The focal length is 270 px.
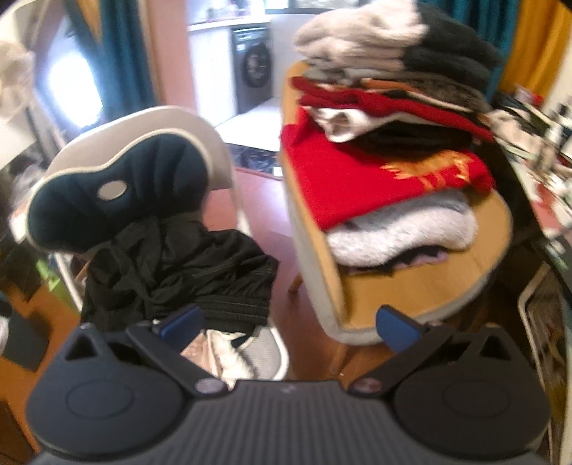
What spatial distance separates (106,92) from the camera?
4.124 feet

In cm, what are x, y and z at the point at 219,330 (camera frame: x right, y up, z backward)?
(-12.0, -17.5, -44.7)

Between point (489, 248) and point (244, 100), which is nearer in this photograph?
point (489, 248)

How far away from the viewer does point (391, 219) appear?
458mm

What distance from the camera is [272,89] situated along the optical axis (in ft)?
8.02

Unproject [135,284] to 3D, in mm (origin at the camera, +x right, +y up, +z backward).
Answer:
(-269, -92, -416)

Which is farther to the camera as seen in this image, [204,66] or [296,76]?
[204,66]

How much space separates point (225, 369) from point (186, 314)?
373 mm

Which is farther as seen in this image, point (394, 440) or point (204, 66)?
point (204, 66)

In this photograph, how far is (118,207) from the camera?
0.41 m

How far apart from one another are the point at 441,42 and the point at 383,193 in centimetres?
27.9

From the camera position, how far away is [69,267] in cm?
43.6

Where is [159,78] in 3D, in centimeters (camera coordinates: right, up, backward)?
(-74.3, 90.6, -124.3)

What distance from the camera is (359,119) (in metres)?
0.35

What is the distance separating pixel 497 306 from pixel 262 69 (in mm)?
2538

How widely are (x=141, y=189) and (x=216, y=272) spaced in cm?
20.2

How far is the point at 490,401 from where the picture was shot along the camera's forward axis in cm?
3.7

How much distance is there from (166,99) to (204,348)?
1.48m

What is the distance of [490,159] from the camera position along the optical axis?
48.6 centimetres

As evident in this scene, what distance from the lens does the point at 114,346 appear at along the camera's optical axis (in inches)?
2.67

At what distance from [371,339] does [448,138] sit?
0.42 m

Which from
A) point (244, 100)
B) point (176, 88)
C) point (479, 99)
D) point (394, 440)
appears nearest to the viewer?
point (394, 440)

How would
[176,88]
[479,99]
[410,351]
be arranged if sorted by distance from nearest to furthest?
[410,351]
[479,99]
[176,88]
